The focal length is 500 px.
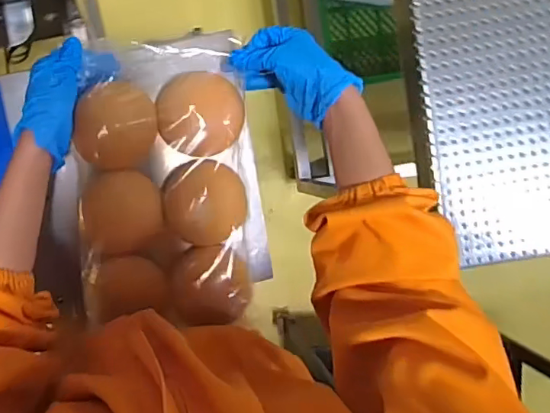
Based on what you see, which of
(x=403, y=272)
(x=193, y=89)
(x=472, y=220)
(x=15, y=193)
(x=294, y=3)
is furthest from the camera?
(x=294, y=3)

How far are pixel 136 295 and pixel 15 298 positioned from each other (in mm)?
205

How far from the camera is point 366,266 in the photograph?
47.1 cm

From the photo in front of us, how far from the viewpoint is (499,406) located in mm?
353

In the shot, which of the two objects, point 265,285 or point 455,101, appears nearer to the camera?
point 455,101

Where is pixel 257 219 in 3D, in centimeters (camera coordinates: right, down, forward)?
(-2.5, 1.5, 62.2)

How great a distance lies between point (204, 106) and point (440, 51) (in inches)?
10.57

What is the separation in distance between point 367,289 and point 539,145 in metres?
0.32

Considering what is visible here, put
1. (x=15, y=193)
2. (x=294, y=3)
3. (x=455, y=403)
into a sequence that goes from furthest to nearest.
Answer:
1. (x=294, y=3)
2. (x=15, y=193)
3. (x=455, y=403)

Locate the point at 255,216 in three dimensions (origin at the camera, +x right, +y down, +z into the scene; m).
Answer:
(-0.027, 0.012, 0.622)

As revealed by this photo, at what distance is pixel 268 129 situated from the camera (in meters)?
1.41

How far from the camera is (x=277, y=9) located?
124.5 cm

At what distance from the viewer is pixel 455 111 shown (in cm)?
60.8

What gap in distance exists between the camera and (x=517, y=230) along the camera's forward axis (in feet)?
2.12

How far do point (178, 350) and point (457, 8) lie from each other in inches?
18.91

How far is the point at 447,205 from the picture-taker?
62.1 cm

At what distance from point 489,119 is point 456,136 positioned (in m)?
0.04

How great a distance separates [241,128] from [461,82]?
0.25 m

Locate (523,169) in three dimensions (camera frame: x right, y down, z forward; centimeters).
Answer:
(27.5, -4.5, 64.6)

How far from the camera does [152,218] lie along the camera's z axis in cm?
56.6

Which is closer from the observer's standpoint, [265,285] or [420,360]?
[420,360]

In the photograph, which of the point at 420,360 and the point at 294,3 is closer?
the point at 420,360

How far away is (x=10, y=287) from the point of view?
38.2cm
